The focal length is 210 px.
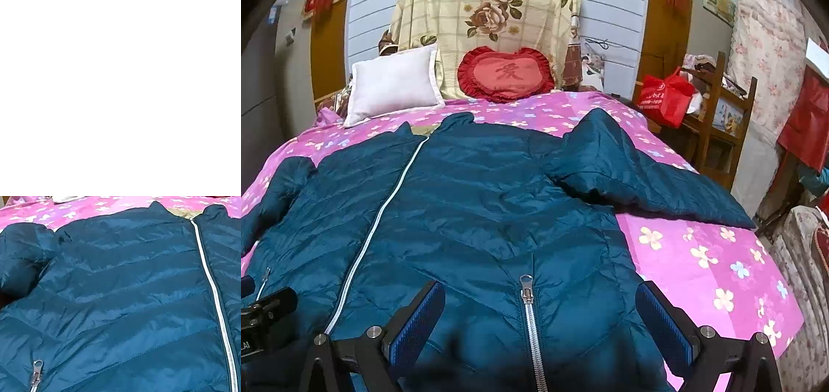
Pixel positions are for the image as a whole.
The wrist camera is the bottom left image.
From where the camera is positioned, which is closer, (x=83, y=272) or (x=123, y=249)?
(x=83, y=272)

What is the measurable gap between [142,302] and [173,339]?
57mm

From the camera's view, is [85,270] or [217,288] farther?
[85,270]

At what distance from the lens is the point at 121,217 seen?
398mm

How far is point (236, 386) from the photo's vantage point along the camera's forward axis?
0.443 feet

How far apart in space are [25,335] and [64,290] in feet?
0.241

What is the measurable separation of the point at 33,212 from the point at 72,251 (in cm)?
51.2

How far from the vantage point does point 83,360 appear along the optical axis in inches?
6.64

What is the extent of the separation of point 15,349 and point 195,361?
176mm

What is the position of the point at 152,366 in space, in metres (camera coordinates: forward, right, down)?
(0.153, 0.024, 0.056)

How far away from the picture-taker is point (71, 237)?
0.352 metres

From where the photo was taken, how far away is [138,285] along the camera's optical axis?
0.242m

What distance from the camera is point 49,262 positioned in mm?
295

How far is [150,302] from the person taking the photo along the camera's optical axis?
0.700 feet

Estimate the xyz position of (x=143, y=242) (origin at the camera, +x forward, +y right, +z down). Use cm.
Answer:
(32.8, 3.4, -8.3)

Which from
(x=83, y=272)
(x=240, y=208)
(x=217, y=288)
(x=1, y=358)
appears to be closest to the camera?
(x=1, y=358)

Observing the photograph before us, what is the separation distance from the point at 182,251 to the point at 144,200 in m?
0.414

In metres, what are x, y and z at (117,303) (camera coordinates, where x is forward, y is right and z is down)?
(0.217, -0.003, 0.010)

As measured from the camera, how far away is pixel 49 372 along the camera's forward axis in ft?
0.548

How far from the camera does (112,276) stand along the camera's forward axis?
26.1 cm

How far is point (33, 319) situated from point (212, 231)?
33.8cm

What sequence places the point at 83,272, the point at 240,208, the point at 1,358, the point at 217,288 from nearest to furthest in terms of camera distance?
the point at 1,358 < the point at 217,288 < the point at 83,272 < the point at 240,208

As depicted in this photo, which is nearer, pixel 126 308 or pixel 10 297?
pixel 126 308
